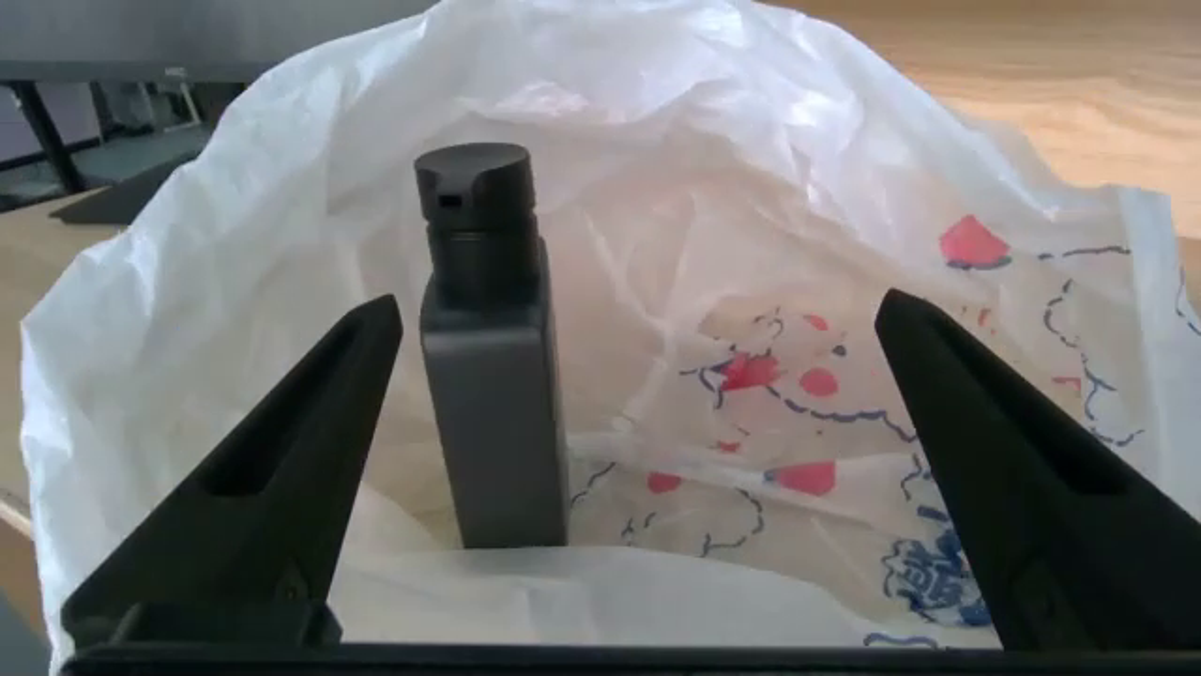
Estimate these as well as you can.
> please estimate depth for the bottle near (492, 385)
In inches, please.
6.3 inches
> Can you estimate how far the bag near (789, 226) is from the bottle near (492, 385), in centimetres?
18.0 centimetres
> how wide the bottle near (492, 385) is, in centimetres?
3.3 centimetres
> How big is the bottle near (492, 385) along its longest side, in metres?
0.121 metres
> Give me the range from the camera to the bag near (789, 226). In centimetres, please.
28.3 centimetres
